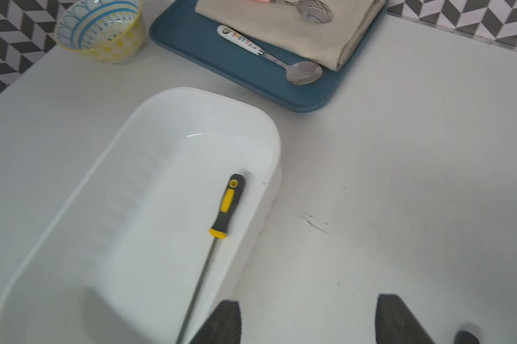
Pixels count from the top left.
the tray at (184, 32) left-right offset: left 0.155 m
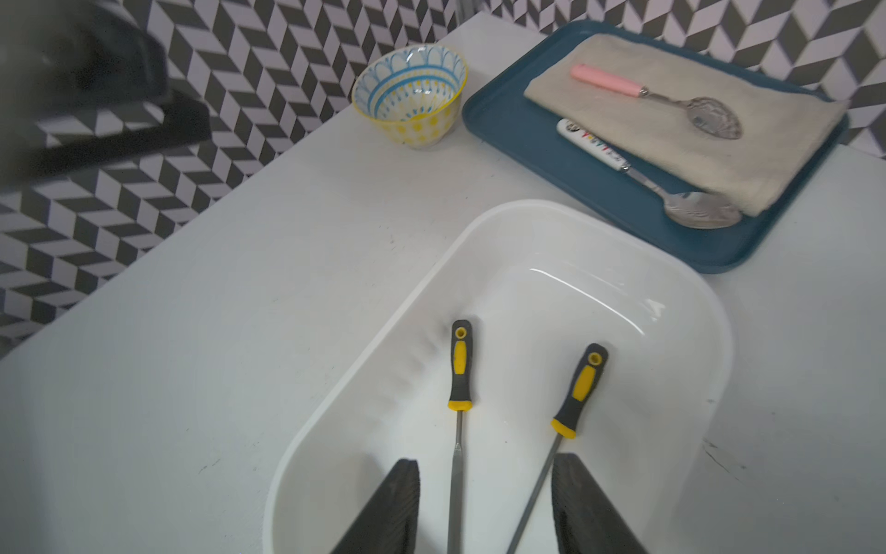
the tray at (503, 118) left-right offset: right 0.042 m
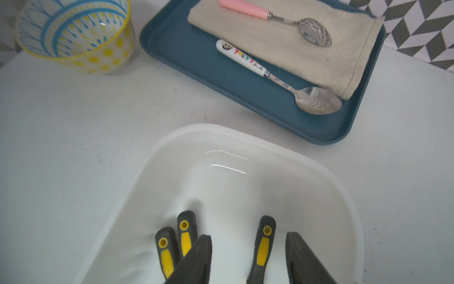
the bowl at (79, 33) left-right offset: left 0.227 m
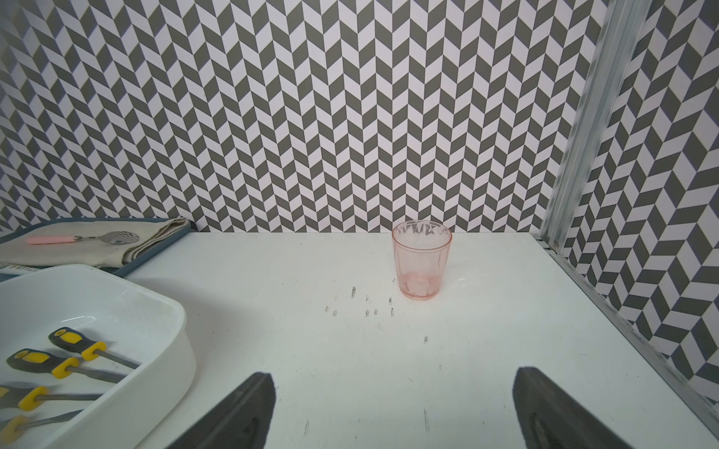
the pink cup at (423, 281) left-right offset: right 0.058 m
